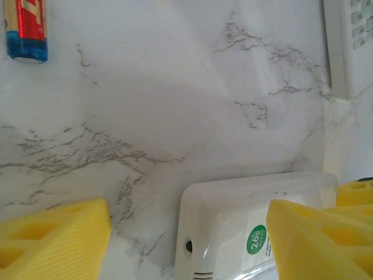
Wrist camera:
sideways offset of the battery at x=26, y=29 from fingertips: 46 mm to the left
the battery at x=26, y=29 up/down offset (gripper frame): 68 mm up
